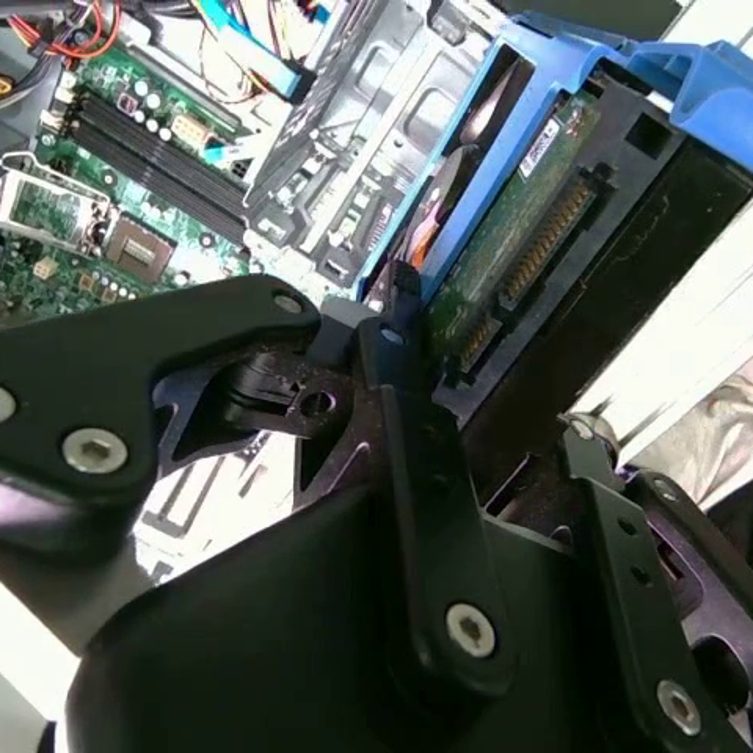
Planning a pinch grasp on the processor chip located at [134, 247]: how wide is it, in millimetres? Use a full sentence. The real-world width of the processor chip located at [134, 247] is close to 44 millimetres.
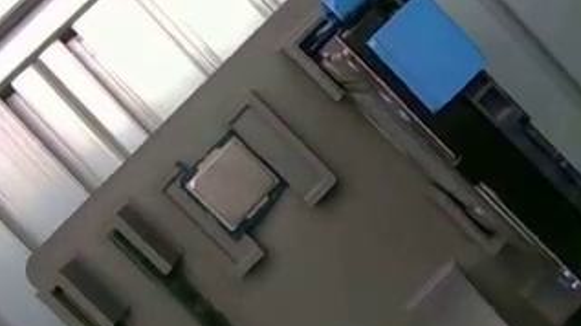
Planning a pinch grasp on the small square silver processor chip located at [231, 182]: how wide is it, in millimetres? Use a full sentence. The real-world width of the small square silver processor chip located at [231, 182] is close to 34 millimetres.
